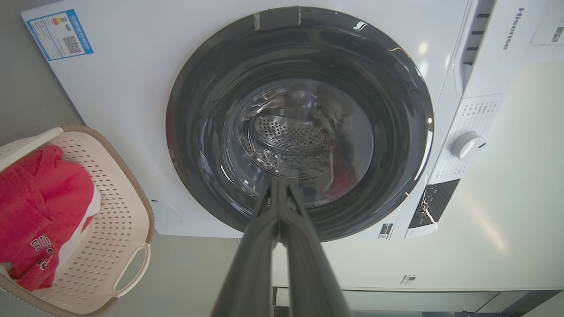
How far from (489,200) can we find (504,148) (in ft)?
0.555

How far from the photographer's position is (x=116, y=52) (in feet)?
1.176

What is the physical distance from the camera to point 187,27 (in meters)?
0.324

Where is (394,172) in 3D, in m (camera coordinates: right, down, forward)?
(0.221, 0.040, 0.415)

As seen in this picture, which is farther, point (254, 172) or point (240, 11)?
point (254, 172)

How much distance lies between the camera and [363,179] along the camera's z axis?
0.448m

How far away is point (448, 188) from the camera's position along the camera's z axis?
475 mm

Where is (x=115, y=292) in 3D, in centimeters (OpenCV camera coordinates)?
(-30.1, 25.8, 37.9)

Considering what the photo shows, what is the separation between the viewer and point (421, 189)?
0.477m

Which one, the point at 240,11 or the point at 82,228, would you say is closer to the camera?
the point at 240,11

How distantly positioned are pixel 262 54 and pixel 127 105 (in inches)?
11.54

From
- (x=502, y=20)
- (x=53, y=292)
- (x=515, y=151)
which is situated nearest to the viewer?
(x=502, y=20)

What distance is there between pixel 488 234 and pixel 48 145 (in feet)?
3.415

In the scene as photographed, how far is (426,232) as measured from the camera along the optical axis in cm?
57.0

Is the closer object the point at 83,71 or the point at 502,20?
the point at 502,20

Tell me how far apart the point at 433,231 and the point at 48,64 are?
0.989 meters

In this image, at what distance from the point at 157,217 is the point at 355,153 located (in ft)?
1.845

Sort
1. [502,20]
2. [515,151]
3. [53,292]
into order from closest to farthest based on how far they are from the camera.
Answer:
[502,20] → [53,292] → [515,151]

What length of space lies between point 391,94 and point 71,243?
64.1cm

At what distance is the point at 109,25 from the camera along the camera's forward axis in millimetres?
335

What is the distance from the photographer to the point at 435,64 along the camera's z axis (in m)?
0.324

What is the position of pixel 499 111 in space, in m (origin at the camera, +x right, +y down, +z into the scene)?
(0.402, -0.073, 0.379)

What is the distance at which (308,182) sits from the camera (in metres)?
0.515
